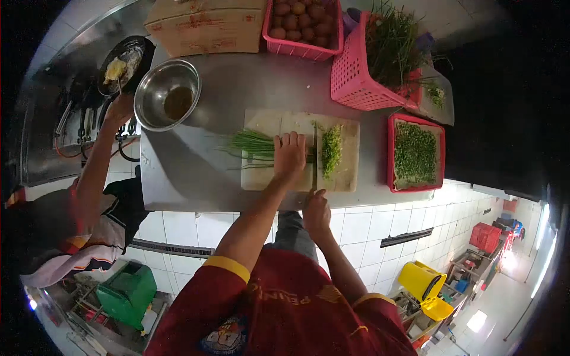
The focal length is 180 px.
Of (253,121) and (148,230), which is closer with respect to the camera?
(253,121)

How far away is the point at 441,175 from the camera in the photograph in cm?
61.4

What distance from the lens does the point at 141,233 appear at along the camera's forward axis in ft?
3.830

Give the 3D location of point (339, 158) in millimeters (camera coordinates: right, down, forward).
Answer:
(164, -69, 530)

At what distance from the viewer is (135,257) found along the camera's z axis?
1.145m

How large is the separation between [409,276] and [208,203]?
2532mm

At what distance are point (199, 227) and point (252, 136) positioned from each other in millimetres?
1100

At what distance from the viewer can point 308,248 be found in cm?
60.5

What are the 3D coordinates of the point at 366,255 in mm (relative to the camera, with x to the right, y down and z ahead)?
(838, 755, 1630)

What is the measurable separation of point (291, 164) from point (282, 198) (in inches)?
3.53

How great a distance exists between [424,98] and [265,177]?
2.130 ft

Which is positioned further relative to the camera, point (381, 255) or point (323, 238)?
point (381, 255)

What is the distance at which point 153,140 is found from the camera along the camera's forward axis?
0.430 m

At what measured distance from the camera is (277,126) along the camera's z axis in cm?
48.7

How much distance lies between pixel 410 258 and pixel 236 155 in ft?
8.175

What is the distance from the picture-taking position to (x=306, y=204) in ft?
1.578

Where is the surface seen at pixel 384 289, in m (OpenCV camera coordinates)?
(1.284, 1.395, 1.782)

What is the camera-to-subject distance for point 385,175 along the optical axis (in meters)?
0.584

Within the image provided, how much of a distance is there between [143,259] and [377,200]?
1.832 meters

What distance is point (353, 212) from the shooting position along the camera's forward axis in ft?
4.871

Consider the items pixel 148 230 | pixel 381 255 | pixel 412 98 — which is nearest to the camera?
pixel 412 98

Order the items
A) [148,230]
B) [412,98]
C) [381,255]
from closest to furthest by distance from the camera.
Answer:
[412,98] → [148,230] → [381,255]

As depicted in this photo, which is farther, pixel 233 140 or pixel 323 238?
pixel 233 140
